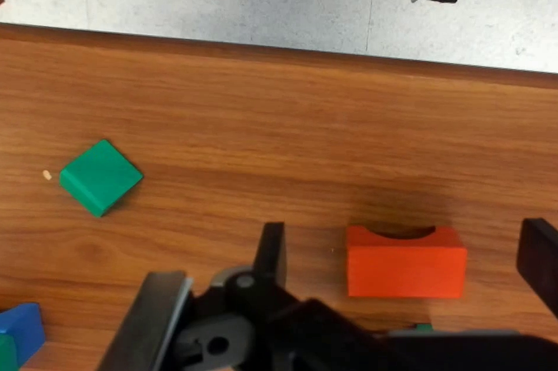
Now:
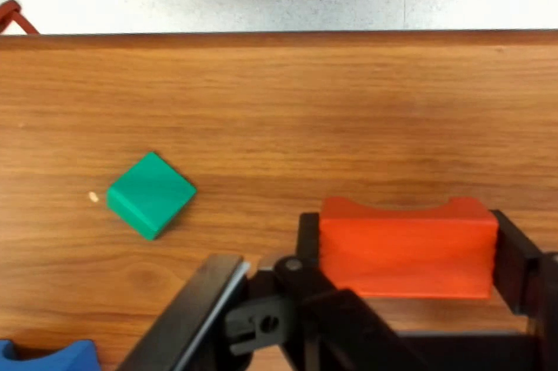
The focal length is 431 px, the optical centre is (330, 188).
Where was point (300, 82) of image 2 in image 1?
[240, 90]
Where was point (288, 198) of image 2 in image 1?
[224, 188]
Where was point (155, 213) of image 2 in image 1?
[104, 195]
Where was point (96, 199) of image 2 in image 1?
[49, 177]
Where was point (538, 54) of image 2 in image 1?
[438, 87]
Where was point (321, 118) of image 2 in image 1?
[257, 122]
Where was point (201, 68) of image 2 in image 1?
[153, 70]
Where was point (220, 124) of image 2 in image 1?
[168, 120]
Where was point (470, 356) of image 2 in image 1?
on the gripper
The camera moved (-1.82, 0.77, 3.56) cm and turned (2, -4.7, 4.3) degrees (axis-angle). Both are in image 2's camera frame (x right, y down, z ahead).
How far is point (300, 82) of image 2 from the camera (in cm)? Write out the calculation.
Match in image 1: (240, 90)
Lens distortion: small
Without the rotation = (240, 90) rotated by (-2, 4.7, -4.3) degrees = (270, 113)
Parallax in y = 113 − 82 = 31 px
Pixels from centre = 113 − 188 = -75 px
Depth = (focal length × move down − pixels from centre × move ahead) ÷ parallax = (431 × 0.77 − (-75) × 3.56) ÷ 31 = (331.87 − (-267)) ÷ 31 = 598.87 ÷ 31 = 19.3 cm
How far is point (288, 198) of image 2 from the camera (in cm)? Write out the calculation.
Match in image 1: (224, 188)
Lens distortion: small
Without the rotation = (224, 188) rotated by (-2, 4.7, -4.3) degrees = (262, 209)
Parallax in x = 262 − 288 = -26 px
Pixels from centre = 262 − 330 = -68 px
Depth = (focal length × move right − pixels from centre × move ahead) ÷ parallax = (431 × (-1.82) − (-68) × 3.56) ÷ (-26) = (-784.42 − (-242.08)) ÷ (-26) = -542.34 ÷ (-26) = 20.9 cm
